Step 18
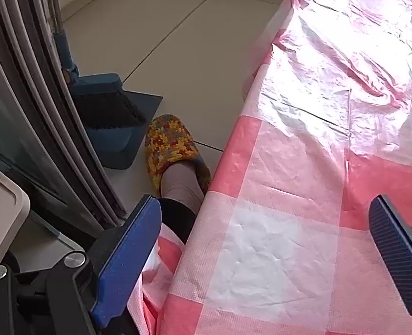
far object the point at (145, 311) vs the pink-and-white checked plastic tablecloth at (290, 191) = pink-and-white checked plastic tablecloth at (290, 191)
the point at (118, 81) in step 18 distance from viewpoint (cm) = 48.8
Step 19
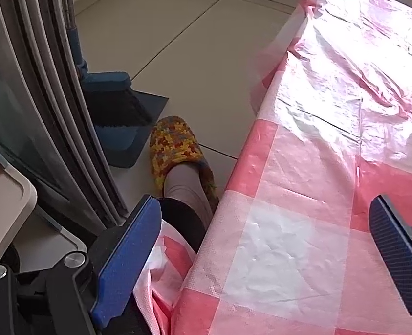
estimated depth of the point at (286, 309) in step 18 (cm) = 12.2
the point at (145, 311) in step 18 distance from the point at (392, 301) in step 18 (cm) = 12.0
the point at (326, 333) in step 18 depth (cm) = 11.5
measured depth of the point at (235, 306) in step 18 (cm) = 12.4
